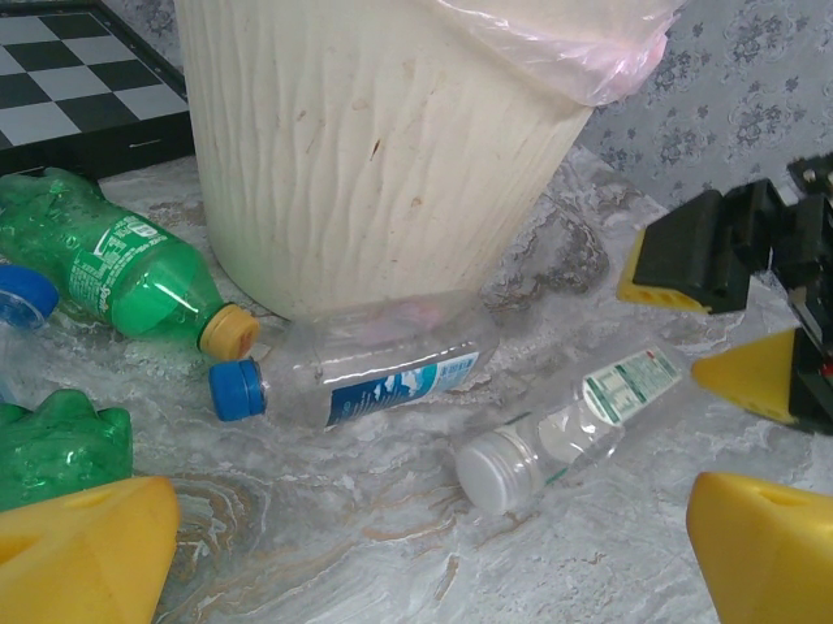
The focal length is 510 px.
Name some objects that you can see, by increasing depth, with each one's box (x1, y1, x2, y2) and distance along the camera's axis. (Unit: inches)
clear plastic bag: [432, 0, 687, 107]; 7.8 in
green plastic bottle: [0, 390, 133, 512]; 7.9 in
white trash bin: [177, 0, 682, 318]; 8.8 in
clear plastic bottle: [0, 265, 59, 404]; 10.0 in
clear plastic bottle: [210, 291, 498, 428]; 10.3 in
green plastic bottle: [0, 169, 259, 360]; 10.4 in
clear plastic bottle: [456, 335, 691, 515]; 11.1 in
black white checkered board: [0, 12, 187, 150]; 14.6 in

